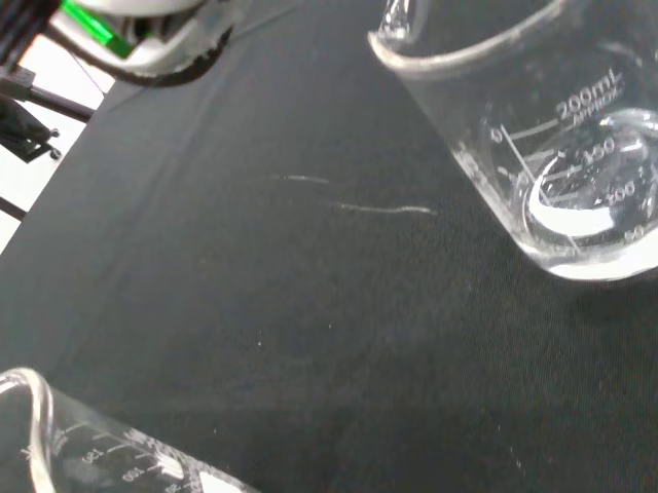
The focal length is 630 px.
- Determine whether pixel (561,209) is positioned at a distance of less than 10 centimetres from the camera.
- no
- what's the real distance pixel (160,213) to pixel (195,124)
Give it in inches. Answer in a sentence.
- The segment joining pixel (160,213) and pixel (195,124) has a length of 3.8 inches.
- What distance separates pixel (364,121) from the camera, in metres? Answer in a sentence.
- In this image, the depth of pixel (364,121) is roughly 0.350 metres.
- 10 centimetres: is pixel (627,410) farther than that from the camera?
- yes
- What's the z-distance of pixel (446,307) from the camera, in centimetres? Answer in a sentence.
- The camera sees pixel (446,307) at a depth of 23.3 centimetres.
